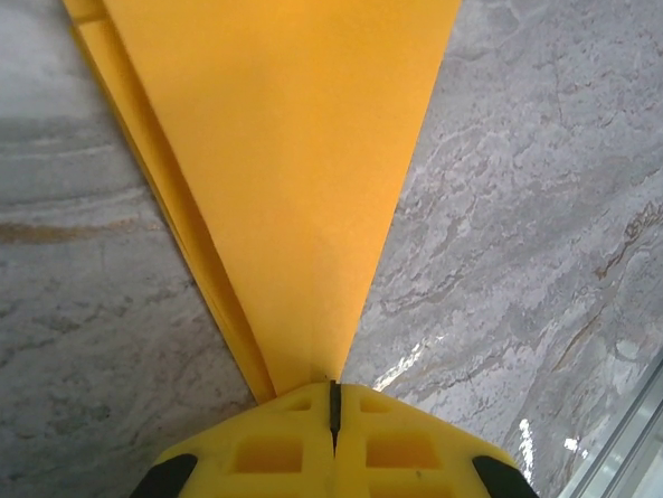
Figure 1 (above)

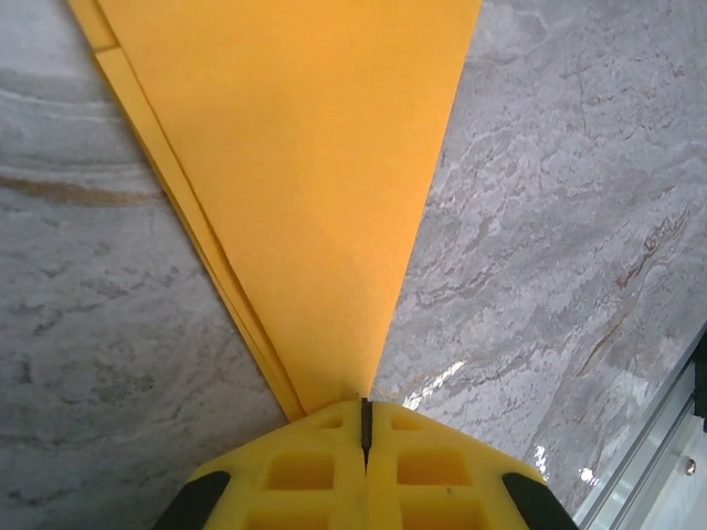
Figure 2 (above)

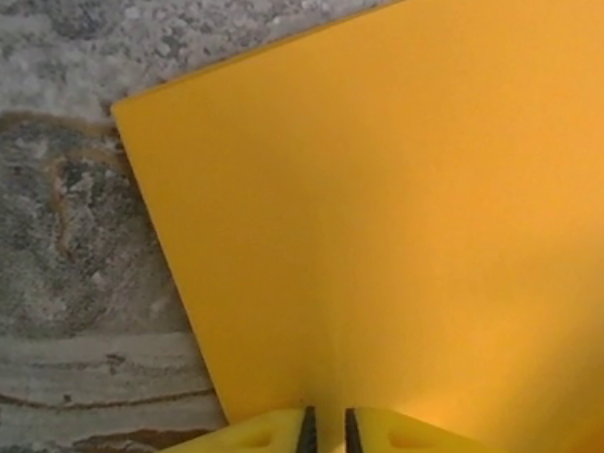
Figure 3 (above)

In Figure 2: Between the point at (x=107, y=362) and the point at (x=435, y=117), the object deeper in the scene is the point at (x=435, y=117).
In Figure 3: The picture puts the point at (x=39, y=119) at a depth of 67 millimetres.
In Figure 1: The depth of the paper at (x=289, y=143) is 78 millimetres.
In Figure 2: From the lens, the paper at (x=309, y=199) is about 78 millimetres away.
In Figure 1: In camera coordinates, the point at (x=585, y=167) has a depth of 147 millimetres.
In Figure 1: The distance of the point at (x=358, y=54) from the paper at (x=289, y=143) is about 24 millimetres.
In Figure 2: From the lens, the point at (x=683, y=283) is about 217 millimetres away.
